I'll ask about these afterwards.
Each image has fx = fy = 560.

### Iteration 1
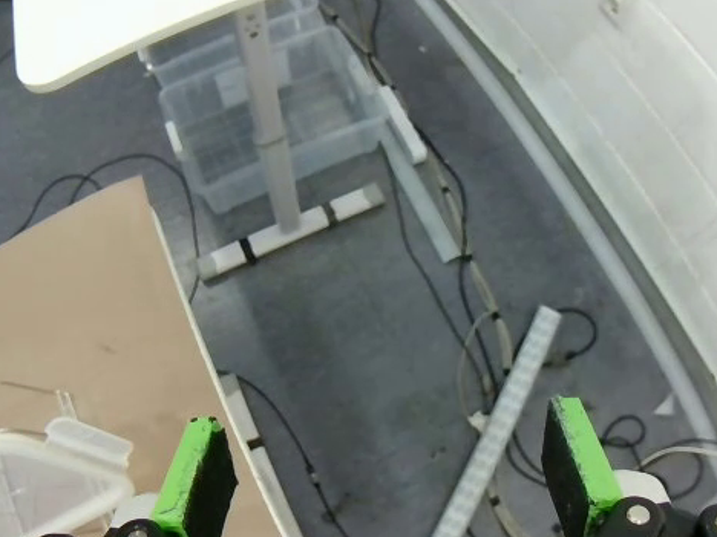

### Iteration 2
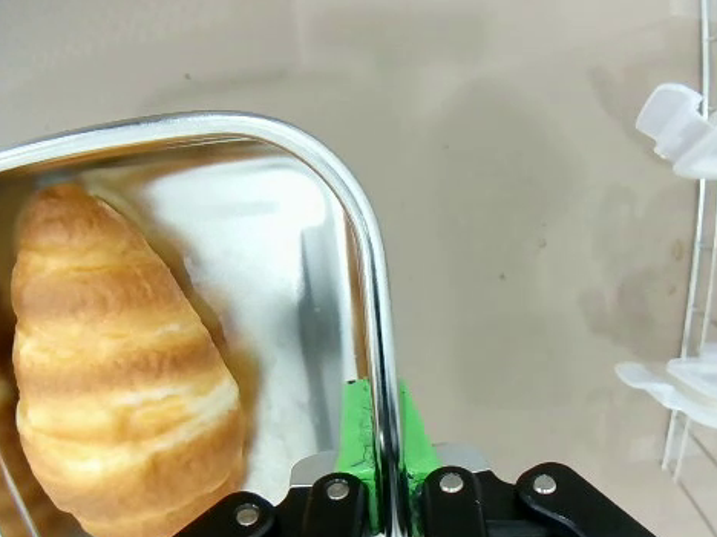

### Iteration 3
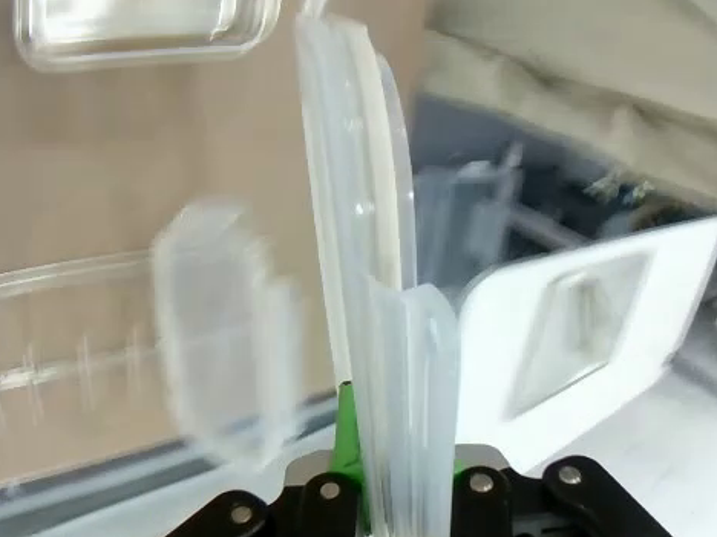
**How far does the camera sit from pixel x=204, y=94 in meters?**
about 0.42 metres

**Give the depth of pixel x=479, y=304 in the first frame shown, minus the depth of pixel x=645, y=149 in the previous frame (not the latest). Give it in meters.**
1.14 metres

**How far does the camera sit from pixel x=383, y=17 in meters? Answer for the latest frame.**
about 0.48 metres

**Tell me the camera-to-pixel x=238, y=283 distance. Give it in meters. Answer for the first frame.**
about 1.39 metres

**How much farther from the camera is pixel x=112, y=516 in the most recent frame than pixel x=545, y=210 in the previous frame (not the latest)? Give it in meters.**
1.27 metres

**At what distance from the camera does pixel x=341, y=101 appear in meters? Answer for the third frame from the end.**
about 1.53 metres

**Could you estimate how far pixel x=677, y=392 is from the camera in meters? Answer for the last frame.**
about 2.56 metres

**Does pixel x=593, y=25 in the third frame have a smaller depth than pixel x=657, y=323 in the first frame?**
yes

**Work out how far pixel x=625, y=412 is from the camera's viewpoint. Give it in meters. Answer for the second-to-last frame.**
about 0.28 metres

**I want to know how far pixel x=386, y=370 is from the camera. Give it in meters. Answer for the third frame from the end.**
about 1.31 metres

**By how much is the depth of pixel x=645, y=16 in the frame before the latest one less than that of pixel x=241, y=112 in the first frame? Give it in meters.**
1.30 metres

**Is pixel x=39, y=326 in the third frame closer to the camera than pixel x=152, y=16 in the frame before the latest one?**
no

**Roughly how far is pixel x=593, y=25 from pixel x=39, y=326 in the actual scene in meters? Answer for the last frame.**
about 0.55 metres

